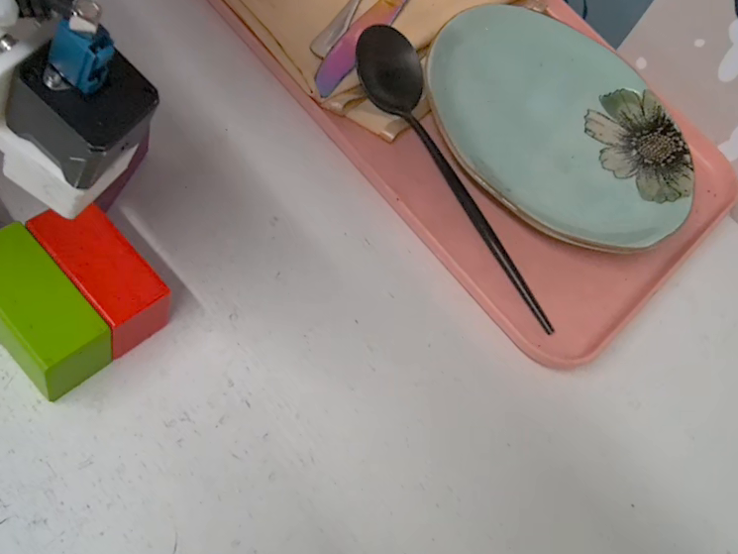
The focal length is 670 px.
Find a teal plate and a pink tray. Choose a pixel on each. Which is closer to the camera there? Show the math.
Teal plate: pixel (557, 129), depth: about 45.5 cm
Pink tray: pixel (590, 285), depth: about 40.1 cm
Compare the depths: 40.1 < 45.5
Closer: pink tray
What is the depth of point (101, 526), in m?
0.259
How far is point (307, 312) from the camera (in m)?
0.335
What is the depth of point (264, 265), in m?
0.341
